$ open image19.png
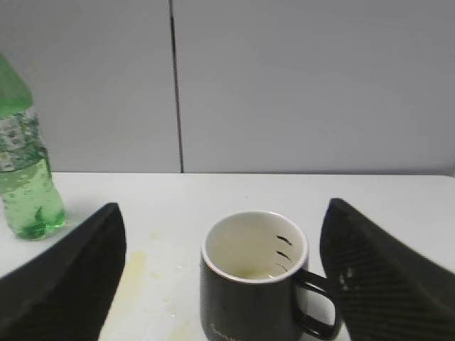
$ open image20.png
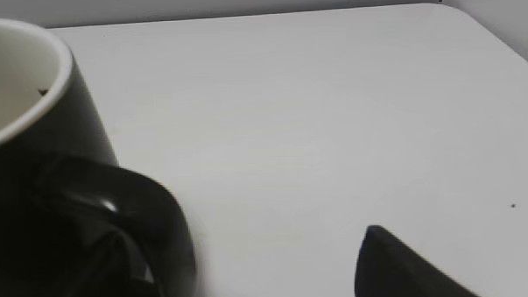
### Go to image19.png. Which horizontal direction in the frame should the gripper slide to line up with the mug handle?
right

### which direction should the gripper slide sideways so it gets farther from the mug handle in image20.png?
right

